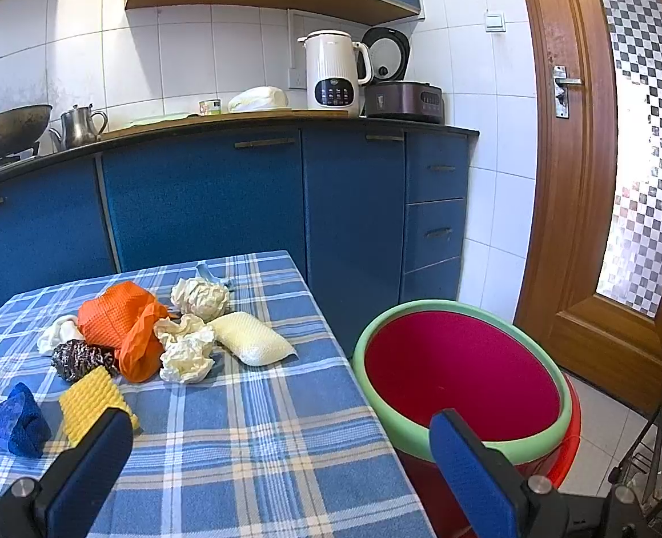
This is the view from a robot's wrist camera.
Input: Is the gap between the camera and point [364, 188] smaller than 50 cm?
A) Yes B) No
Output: B
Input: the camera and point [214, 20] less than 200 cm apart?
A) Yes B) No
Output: A
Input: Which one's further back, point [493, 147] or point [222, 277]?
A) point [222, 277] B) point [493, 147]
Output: B
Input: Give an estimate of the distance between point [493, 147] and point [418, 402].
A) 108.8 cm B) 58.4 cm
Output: A
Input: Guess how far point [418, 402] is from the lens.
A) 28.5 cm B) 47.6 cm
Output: B
